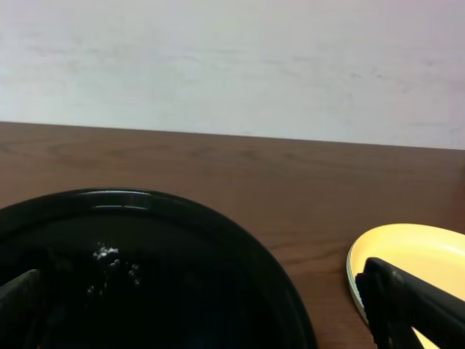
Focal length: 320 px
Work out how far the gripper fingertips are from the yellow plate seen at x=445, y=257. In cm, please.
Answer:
37.2 cm
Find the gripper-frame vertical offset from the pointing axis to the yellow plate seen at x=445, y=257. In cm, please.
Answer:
down by 15.3 cm
